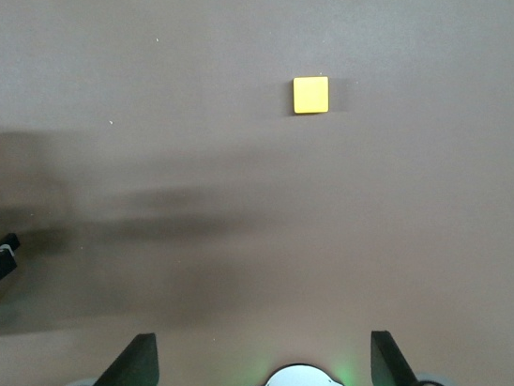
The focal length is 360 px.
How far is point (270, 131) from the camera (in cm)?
59.1
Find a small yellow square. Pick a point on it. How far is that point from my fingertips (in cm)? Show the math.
Where the fingertips would meet: at (264, 337), depth: about 16.4 cm
Small yellow square: at (309, 88), depth: about 55.2 cm
Forward = object depth - fingertip depth = 55.2 - 16.4 = 38.8 cm
Right of the fingertips: about 4.4 cm
Down from the fingertips: about -23.7 cm
Distance = sqrt(forward^2 + right^2 + down^2) = sqrt(38.8^2 + 4.4^2 + (-23.7)^2) = 45.7 cm
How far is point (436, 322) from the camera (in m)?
0.70
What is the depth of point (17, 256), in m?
0.66
